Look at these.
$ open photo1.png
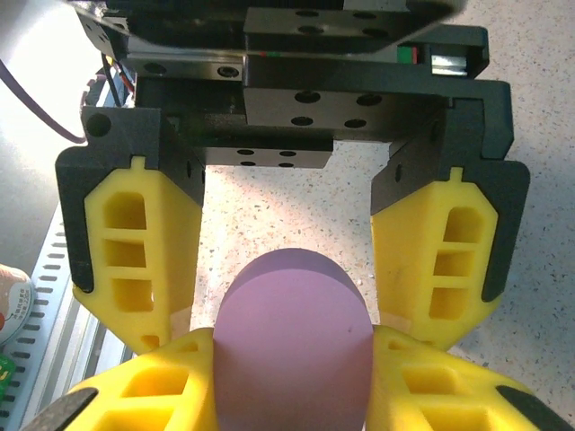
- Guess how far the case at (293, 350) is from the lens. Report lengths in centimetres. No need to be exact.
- 8 cm.
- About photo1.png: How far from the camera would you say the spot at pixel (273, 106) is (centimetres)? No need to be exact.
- 10 cm.
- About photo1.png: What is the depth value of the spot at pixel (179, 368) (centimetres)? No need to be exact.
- 7 cm.
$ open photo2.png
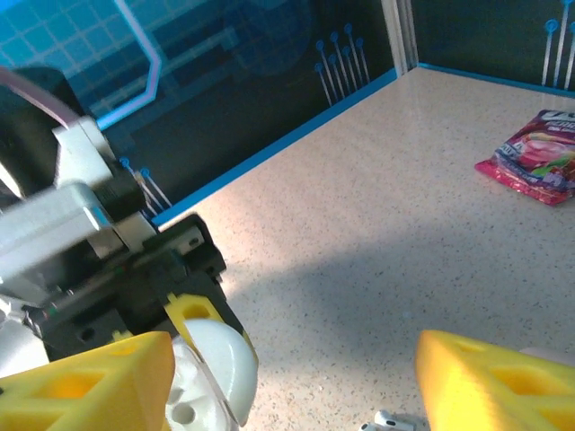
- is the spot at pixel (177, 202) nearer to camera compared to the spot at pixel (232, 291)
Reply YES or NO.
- NO.
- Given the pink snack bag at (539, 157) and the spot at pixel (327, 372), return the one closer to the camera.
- The spot at pixel (327, 372).
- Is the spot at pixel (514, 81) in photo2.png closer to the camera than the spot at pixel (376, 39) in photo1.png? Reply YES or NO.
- NO.
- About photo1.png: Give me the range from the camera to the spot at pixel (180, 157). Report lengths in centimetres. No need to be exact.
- 10 cm.
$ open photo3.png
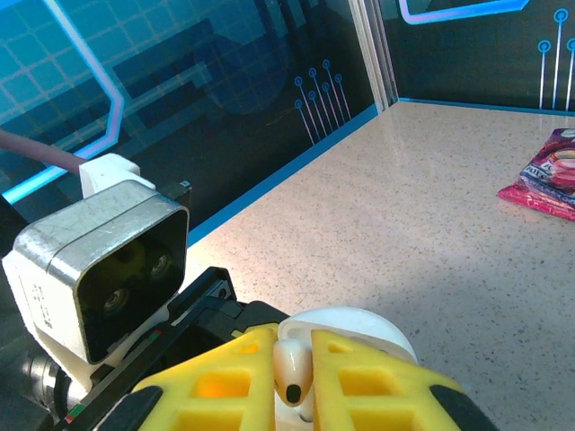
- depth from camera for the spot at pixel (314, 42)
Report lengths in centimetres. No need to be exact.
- 69 cm.
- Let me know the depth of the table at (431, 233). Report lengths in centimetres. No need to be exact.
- 43 cm.
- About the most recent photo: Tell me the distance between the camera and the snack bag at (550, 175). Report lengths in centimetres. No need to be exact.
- 39 cm.
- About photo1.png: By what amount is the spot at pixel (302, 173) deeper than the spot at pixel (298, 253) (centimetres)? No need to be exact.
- 24 cm.
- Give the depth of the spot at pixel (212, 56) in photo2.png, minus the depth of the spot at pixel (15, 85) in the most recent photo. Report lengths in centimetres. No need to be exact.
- 18 cm.
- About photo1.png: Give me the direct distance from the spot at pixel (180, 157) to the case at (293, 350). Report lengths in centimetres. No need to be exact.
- 6 cm.
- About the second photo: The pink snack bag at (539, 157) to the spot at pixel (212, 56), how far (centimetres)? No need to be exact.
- 56 cm.
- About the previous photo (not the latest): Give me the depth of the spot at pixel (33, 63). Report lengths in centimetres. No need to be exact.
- 56 cm.
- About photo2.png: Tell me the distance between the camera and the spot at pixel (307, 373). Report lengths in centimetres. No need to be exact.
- 38 cm.
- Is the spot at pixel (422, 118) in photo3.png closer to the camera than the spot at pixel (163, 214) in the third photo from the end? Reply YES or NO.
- NO.
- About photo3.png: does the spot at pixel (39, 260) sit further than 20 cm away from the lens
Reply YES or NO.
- NO.
